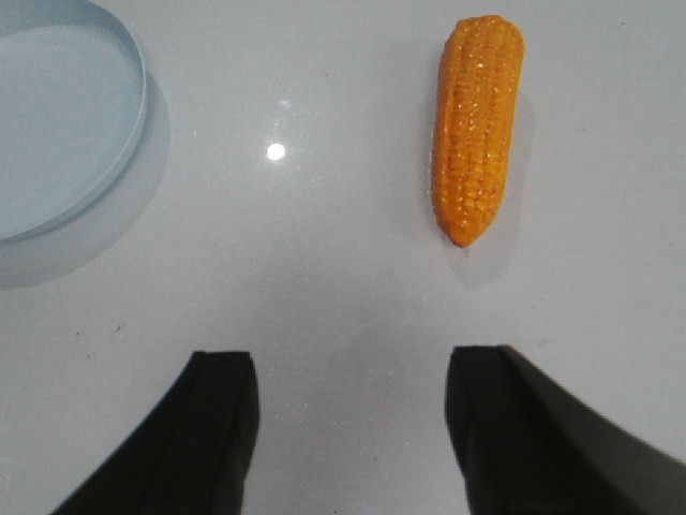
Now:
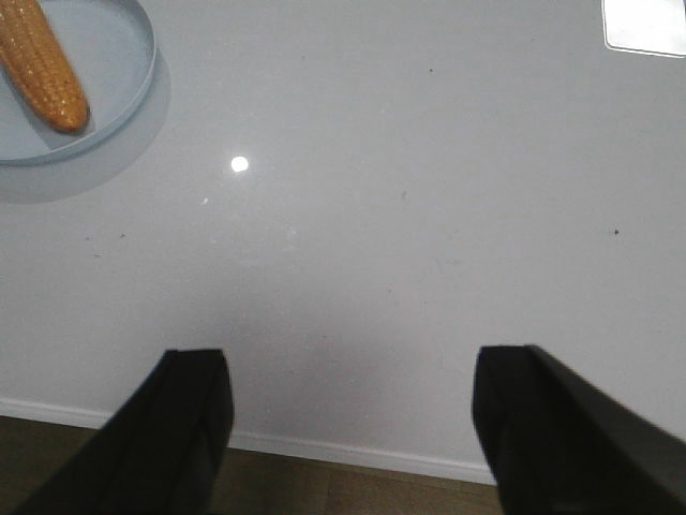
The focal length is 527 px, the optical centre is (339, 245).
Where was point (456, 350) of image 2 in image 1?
hidden
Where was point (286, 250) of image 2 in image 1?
[319, 335]
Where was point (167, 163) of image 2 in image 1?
[168, 228]
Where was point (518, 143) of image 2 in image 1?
[613, 167]
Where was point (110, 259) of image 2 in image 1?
[106, 358]
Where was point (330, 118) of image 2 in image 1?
[364, 153]
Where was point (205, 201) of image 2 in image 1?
[216, 274]
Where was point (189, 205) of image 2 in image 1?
[196, 281]
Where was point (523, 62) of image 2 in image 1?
[610, 56]
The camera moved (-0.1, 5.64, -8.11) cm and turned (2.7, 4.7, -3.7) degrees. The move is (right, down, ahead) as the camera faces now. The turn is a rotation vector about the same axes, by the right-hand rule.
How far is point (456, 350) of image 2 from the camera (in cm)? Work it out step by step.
Match in image 1: hidden, so can't triangulate
Depth ~ 33.5 cm
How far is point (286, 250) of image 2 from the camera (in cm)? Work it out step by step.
Match in image 1: (319, 335)
Lens distortion: small
Corrected for the turn = (319, 335) rotated by (-2.7, -4.7, 3.7) degrees = (268, 359)
Shift in y = 359 - 250 = 109 px
Pixels from centre = 359 - 245 = 114 px
Depth = (focal length * move down - pixels from centre * move ahead) / shift = (527 * 5.64 - 114 * (-8.11)) / 109 = (2972.28 - (-924.54)) / 109 = 3896.82 / 109 = 35.8 cm
